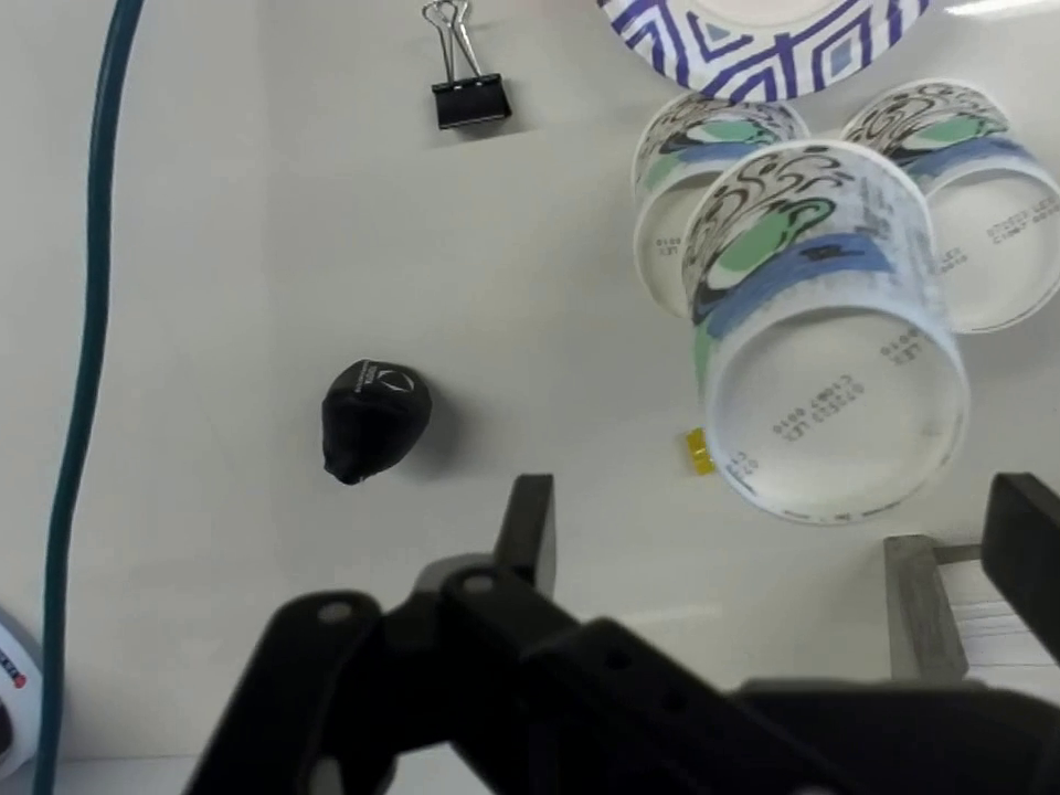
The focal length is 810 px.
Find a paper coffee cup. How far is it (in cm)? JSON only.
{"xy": [830, 371], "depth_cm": 18.8}
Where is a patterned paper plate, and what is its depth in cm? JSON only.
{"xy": [752, 51], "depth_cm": 34.2}
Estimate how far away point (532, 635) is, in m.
0.10
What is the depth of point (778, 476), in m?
0.20
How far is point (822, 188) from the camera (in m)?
0.23
